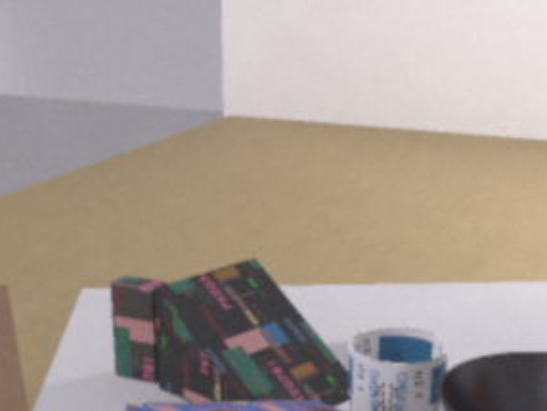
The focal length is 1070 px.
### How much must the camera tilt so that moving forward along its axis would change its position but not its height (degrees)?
14°.

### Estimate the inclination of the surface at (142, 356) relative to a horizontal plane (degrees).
90°.

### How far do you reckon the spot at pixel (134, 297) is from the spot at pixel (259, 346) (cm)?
8 centimetres.

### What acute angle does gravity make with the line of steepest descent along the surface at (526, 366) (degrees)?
25°.

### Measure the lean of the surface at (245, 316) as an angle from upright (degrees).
55°.

